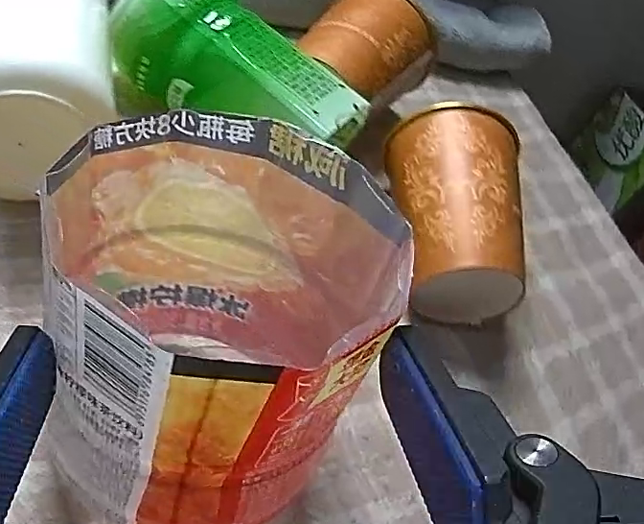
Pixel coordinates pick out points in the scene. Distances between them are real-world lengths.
Q1. Can you estimate how far pixel (1, 396) is from pixel (640, 166)? A rough figure will do. Don't use digits.
A1. seventy-three centimetres

Q2. What's the depth to pixel (640, 166)? A rough figure will do. Don't use digits.
A2. sixty-five centimetres

Q3. Using depth, how far is pixel (0, 6) from pixel (401, 409)? A rough figure will do. Don't use digits.
A3. eighteen centimetres

Q4. What's the depth of pixel (109, 254) in this frame? A rough figure will do. Don't use digits.
A4. eleven centimetres

Q5. what depth is pixel (1, 396) at
A rough figure will do. Don't use digits.
A5. nine centimetres

Q6. I'd like to know the distance between pixel (109, 254) and pixel (243, 59). A rough figure will do. Don't use digits.
A6. fifteen centimetres

